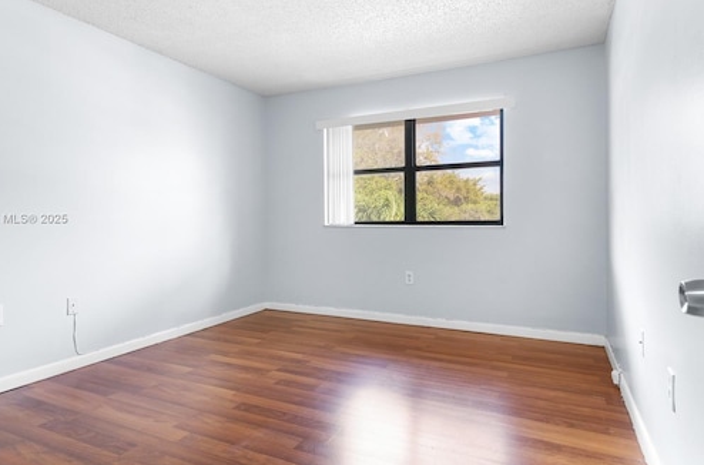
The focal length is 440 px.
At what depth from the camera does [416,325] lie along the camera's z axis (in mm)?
4079

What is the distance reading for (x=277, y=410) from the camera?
2.30 m

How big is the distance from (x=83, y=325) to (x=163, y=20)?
6.99 feet

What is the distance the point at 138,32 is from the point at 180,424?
8.66 ft

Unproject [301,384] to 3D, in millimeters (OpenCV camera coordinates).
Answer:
(-303, 898, 2659)

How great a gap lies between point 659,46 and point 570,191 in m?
2.14

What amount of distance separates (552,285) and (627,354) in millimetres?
1322

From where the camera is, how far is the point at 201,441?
1.98 meters

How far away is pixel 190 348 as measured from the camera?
3.38 meters

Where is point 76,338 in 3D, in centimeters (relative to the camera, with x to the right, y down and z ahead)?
(-184, 71, 294)

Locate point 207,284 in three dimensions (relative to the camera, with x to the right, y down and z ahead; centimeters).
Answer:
(-133, 48, 407)

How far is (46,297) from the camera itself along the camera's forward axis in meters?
2.75

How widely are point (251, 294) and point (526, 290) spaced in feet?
8.75

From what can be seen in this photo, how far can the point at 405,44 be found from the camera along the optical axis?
338 cm

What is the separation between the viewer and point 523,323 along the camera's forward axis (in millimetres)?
3730

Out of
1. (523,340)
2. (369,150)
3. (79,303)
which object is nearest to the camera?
(79,303)

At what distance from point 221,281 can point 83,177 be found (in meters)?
1.63

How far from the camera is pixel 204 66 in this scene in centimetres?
384

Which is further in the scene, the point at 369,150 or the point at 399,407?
the point at 369,150

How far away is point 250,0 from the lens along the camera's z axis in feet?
8.74

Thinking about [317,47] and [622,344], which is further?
[317,47]

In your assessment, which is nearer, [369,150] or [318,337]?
[318,337]

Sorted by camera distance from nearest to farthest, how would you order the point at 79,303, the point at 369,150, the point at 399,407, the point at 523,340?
1. the point at 399,407
2. the point at 79,303
3. the point at 523,340
4. the point at 369,150
